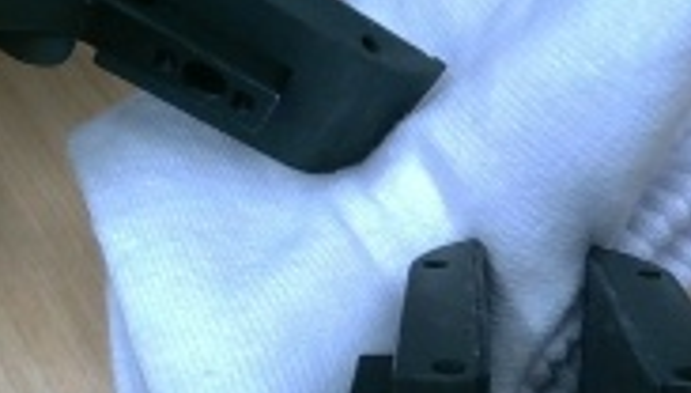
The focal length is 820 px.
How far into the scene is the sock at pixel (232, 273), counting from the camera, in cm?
10.8 cm
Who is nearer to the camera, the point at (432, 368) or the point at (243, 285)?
The point at (432, 368)
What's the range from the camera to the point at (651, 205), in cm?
10.6 cm
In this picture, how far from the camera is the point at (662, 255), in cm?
10.5 cm
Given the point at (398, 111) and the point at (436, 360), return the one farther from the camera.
The point at (398, 111)
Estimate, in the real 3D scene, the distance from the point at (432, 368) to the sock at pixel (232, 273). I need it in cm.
4.1 cm
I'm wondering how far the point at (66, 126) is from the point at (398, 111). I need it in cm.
8.4 cm
